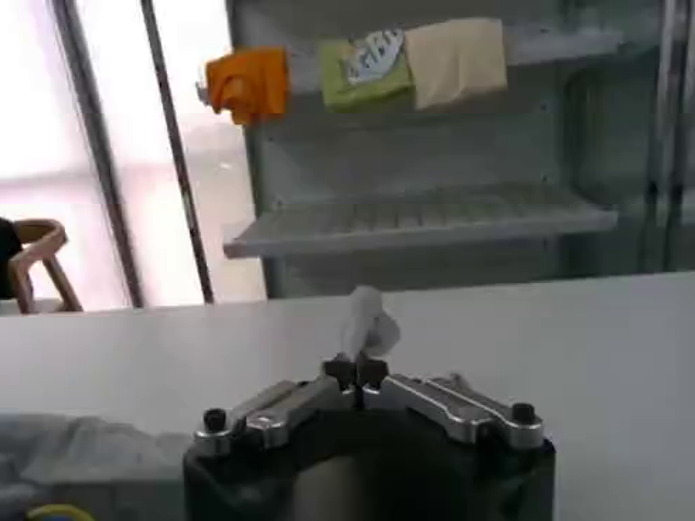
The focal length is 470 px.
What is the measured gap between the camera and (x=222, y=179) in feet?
5.567

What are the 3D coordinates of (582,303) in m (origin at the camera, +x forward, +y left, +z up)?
(0.484, -0.242, -0.045)

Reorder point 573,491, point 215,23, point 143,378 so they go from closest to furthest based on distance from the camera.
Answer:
point 573,491 → point 143,378 → point 215,23

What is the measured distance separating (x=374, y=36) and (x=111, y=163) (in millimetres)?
1269

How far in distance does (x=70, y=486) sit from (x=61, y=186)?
1.916 metres

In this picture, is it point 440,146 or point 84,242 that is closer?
point 440,146

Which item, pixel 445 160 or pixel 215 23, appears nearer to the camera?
pixel 445 160

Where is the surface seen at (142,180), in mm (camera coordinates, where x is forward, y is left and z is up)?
(1790, 789, 307)

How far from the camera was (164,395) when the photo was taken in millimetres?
406

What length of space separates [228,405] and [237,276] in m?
1.448

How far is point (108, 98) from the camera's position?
1.723 m

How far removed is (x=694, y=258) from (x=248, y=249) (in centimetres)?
124.6

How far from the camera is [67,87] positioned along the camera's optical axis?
1745 mm

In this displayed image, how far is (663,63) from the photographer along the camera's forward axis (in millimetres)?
824

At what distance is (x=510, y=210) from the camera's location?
112.1 centimetres

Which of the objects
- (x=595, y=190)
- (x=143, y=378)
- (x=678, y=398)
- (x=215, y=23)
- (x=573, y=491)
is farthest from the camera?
(x=215, y=23)

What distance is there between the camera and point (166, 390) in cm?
41.4

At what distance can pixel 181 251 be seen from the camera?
1844 mm

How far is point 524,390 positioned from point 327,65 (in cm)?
84.6

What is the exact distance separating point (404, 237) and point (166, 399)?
0.757 meters

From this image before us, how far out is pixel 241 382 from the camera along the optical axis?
1.353 feet

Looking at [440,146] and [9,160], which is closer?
[440,146]

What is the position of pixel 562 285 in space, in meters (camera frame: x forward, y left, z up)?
(0.534, -0.244, -0.028)
